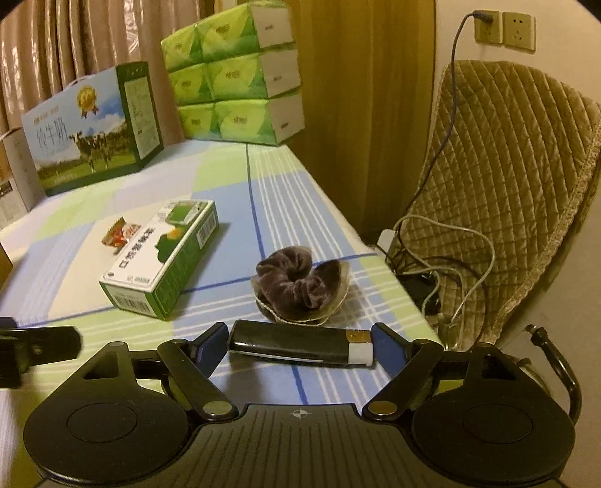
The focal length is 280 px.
> closest to cam between the purple scrunchie at <301, 287> and the padded chair at <503, 195>?
the purple scrunchie
> Does the purple scrunchie at <301, 287> measure less than 2 cm from side to side?
no
> How far from the purple scrunchie at <301, 287> is the padded chair at <503, 195>?
51.0 cm
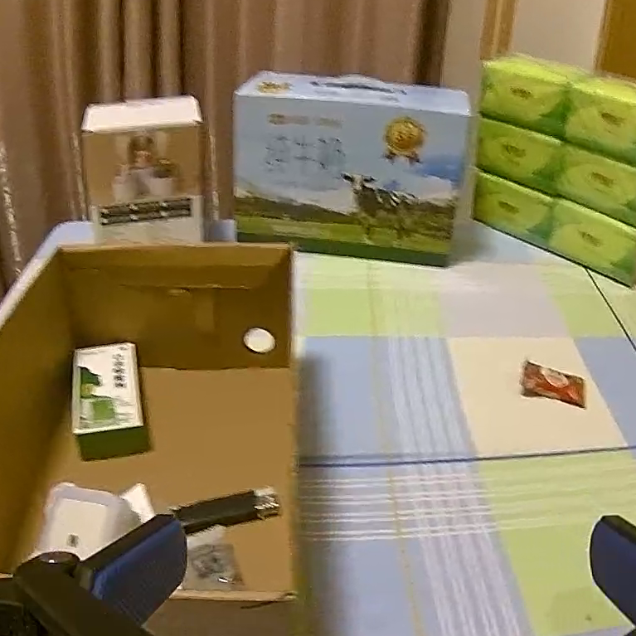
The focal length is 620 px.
> closest to cam between the green-and-white carton at <106, 400> and the red snack packet at <554, 382>?
the green-and-white carton
> How far from the open cardboard box at <25, 349> is the black stick at <228, 506>?
19.9 cm
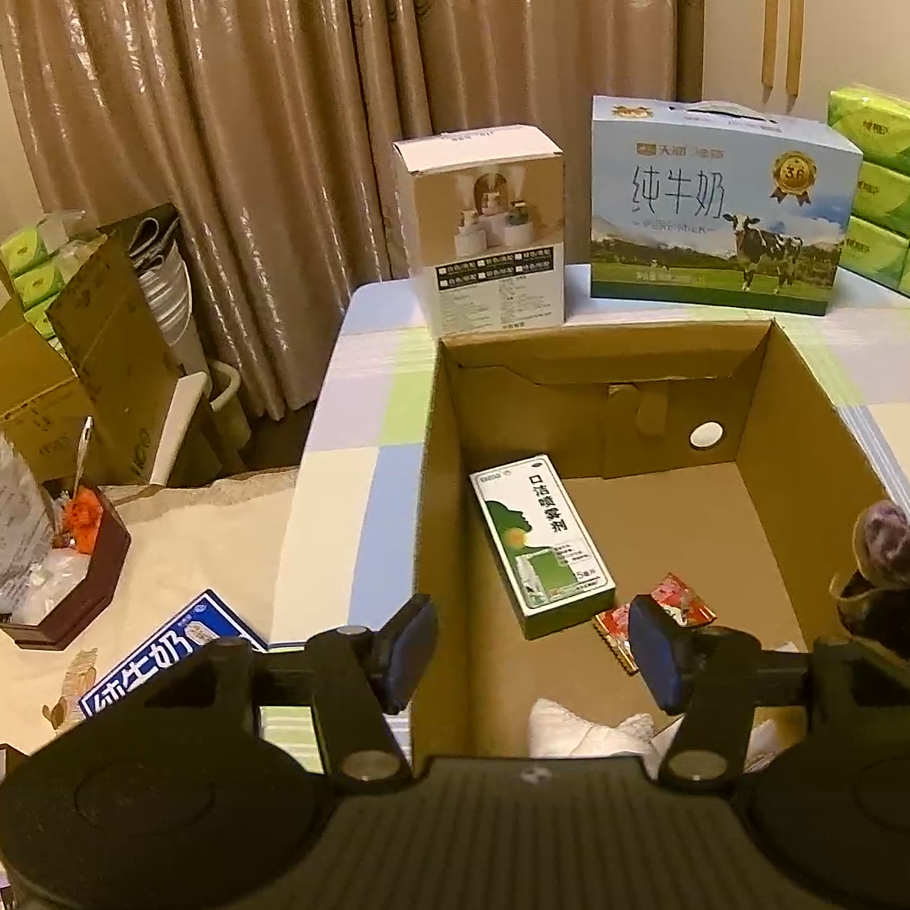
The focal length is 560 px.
> closest to cam between the open cardboard box at <796, 474> and the white product box at <486, 228>?
the open cardboard box
> How far from the blue milk carton at <722, 213> is the green-and-white spray carton at <542, 545>?
38.5 cm
